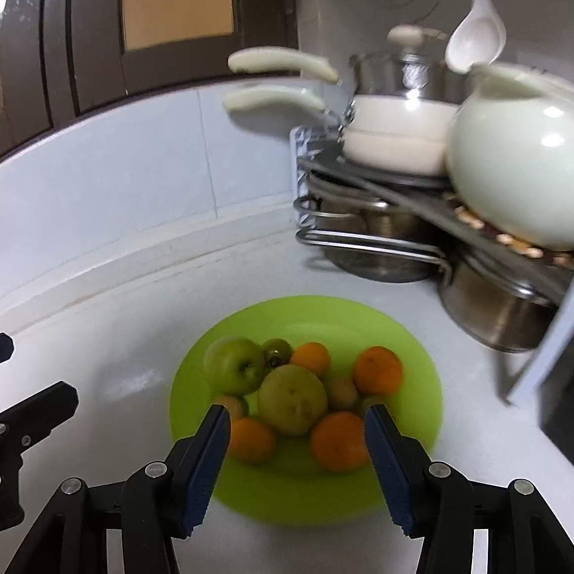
How much jaw opening does the big yellow-green fruit require? (Unit: centimetres) 4.6
Please determine how far apart the green plate seen at x=417, y=424 and the big yellow-green fruit seen at x=292, y=400 are. (Unit: centimetres) 9.6
